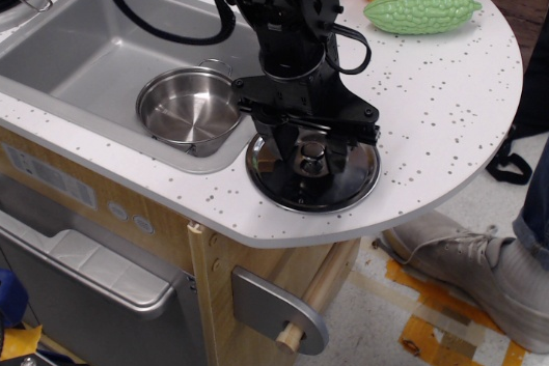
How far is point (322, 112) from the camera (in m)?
0.404
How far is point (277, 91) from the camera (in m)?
0.399
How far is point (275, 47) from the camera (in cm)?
36.2
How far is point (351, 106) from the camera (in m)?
0.402
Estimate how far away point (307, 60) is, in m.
0.367
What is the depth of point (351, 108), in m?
0.401
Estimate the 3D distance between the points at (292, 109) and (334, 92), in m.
0.030
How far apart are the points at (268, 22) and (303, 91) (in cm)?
5.7
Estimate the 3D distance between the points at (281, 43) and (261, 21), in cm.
1.7
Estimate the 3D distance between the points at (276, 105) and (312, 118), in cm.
2.8
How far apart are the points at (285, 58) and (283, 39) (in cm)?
1.6
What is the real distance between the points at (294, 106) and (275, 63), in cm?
4.1
